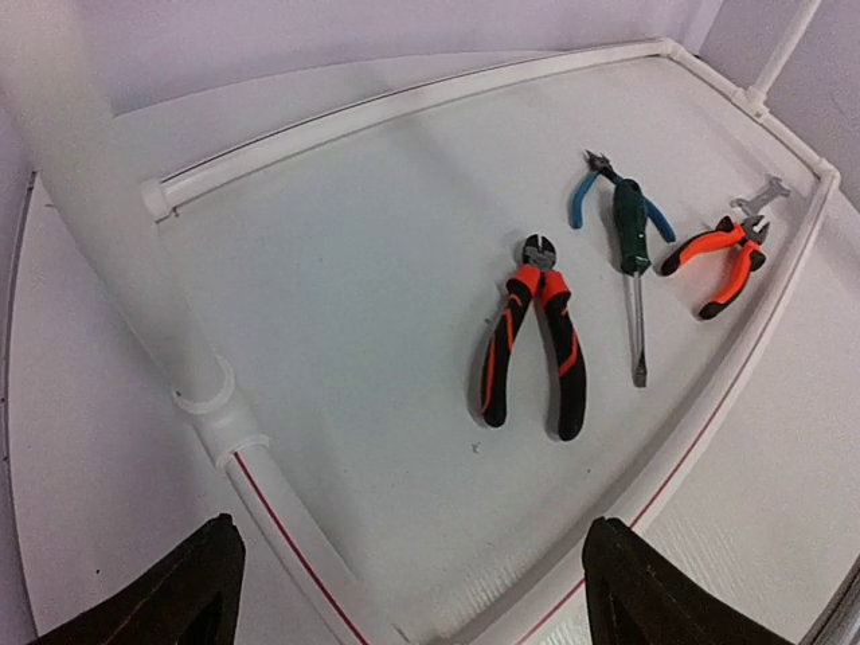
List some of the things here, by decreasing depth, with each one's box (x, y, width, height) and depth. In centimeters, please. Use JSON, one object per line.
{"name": "silver wrench", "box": [730, 175, 61, 43], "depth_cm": 48.2}
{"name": "blue pliers", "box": [571, 150, 105, 93], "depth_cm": 41.7}
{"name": "orange and black pliers", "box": [660, 215, 110, 105], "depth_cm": 37.1}
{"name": "green screwdriver", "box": [613, 179, 39, 209], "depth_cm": 36.4}
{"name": "red and black pliers", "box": [481, 234, 105, 207], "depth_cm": 31.5}

